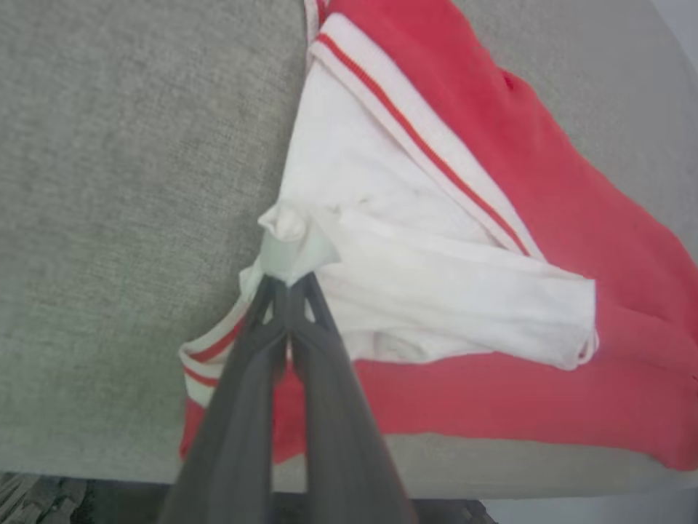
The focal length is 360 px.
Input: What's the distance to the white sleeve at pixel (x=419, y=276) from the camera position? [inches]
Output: about 5.5 in
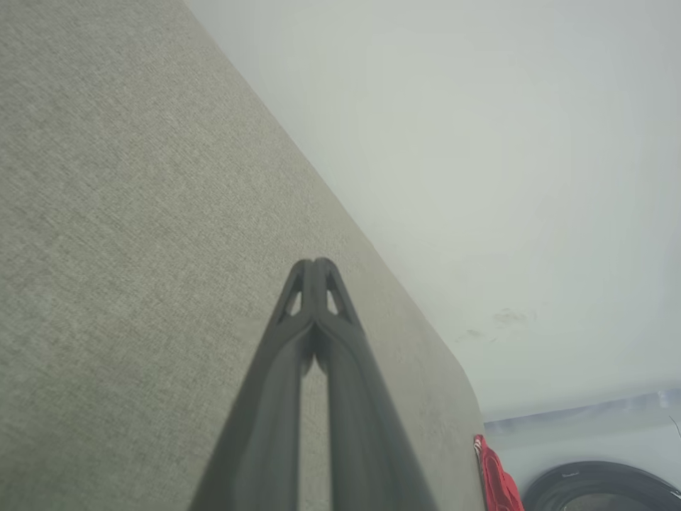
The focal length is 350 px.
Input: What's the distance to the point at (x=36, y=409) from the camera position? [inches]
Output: about 4.9 in
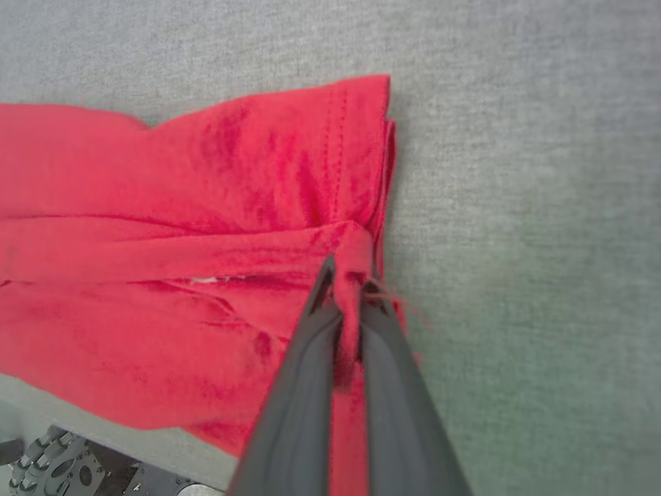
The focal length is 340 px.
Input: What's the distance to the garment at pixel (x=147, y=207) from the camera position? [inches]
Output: about 5.1 in
